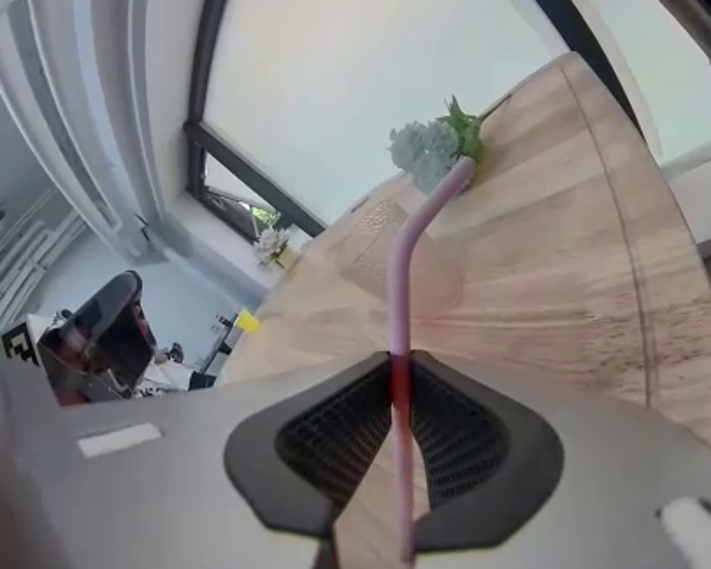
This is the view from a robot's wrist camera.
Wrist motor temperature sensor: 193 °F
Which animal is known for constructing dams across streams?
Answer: The beaver is known for constructing dams across streams.
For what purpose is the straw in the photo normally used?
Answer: It is normally used for sipping a drink.
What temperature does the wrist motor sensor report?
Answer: The wrist motor sensor reports 193 °F.
Range to the spot at <466, 281>?
Answer: about 0.229 m
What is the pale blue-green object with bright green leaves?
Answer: A decorative flower arrangement
Estimate the distance that separates the pink straw at <401, 278> and the wooden table at <585, 290>.
Answer: about 0.122 m
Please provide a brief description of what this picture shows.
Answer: A black gripper holds a bent pink straw above a wooden table, on which a translucent cup and a decorative plant stand near a window.
Please tell me the depth of the pink straw at <401, 278> as seen from the camera.
Answer: about 0.106 m
The spot at <448, 90> — depth?
Answer: about 0.697 m
